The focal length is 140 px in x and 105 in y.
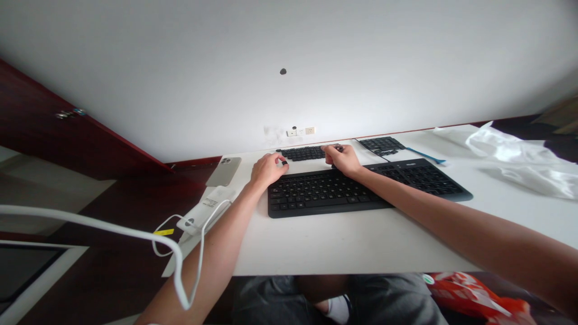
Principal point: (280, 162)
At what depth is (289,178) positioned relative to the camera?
396mm

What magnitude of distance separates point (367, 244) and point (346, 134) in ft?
4.313

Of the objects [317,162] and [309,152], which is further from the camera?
[309,152]

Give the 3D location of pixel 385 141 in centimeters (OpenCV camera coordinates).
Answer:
(34.9, -9.1, 46.7)

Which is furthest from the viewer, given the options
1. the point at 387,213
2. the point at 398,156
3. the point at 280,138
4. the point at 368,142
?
the point at 280,138

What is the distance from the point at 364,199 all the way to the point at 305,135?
115.2 centimetres

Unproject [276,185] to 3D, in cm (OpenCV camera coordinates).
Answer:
(-1.5, 8.5, 38.3)

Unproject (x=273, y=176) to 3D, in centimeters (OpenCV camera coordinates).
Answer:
(-2.0, 4.8, 35.4)

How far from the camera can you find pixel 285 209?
32.6cm

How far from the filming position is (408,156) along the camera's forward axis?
0.392 metres

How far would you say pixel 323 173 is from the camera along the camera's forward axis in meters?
0.392

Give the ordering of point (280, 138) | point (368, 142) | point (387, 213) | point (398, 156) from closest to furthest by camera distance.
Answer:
1. point (387, 213)
2. point (398, 156)
3. point (368, 142)
4. point (280, 138)

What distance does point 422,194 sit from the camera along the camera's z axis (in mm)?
248

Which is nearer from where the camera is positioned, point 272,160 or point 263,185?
point 263,185

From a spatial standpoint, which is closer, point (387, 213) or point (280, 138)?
point (387, 213)

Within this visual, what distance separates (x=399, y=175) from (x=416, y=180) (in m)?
0.033

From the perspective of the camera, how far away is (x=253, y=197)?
312 millimetres

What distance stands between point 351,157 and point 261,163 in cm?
22.0

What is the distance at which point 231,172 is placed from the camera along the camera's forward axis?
0.481 m

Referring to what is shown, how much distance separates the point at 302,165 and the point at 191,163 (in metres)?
1.924

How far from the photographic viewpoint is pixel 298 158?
470 millimetres

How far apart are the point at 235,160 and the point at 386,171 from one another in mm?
475

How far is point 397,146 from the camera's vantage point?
0.437 metres
